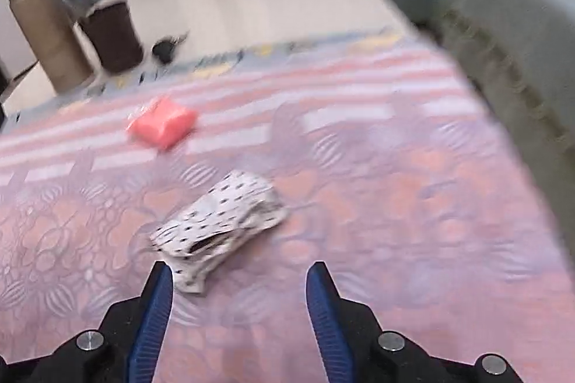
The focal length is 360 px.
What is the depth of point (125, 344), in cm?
7.8
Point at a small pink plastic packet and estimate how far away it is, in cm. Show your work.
Pixel: (162, 123)
Edge pixels: (149, 148), (173, 101)
Size in the image = sqrt((173 - 149)^2 + (148 - 101)^2) = 53 px
True size: about 4.8 cm
Distance = focal length * true size / size in the image = 360 * 4.8 / 53 = 32.6 cm
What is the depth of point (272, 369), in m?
0.17
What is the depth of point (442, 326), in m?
0.15
